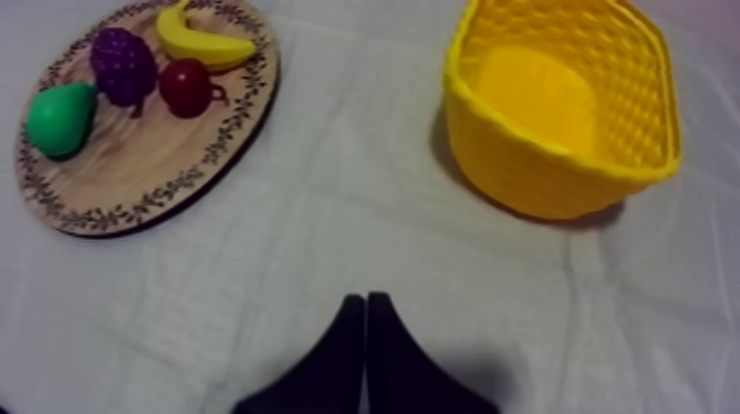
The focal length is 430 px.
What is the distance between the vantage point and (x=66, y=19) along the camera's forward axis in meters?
0.418

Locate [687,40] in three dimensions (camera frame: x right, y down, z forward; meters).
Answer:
(0.433, -0.239, 0.459)

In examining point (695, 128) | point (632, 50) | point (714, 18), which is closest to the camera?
point (632, 50)

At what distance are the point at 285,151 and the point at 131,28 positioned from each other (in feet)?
0.864

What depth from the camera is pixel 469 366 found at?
28.8 cm

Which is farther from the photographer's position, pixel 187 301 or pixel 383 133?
pixel 383 133

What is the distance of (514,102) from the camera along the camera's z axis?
14.80 inches

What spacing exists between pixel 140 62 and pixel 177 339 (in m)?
0.252

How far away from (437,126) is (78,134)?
0.338m

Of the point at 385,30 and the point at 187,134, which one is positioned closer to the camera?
the point at 187,134

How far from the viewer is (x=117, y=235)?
31.0cm

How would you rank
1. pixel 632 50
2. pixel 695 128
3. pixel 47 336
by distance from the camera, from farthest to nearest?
pixel 695 128
pixel 632 50
pixel 47 336

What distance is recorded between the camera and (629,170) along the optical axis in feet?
0.771

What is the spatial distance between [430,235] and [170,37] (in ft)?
0.997

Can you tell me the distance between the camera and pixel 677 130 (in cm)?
25.6

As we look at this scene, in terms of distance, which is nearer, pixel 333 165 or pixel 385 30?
pixel 333 165

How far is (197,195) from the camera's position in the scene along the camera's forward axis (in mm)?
329

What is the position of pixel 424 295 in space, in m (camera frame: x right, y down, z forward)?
(0.031, 0.064, 0.308)

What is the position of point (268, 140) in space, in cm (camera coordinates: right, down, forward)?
(-9.7, -5.8, 35.2)

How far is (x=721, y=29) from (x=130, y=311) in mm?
809

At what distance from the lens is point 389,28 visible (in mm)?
412

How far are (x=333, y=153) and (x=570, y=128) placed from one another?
0.220m

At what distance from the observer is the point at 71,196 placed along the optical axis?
0.315m
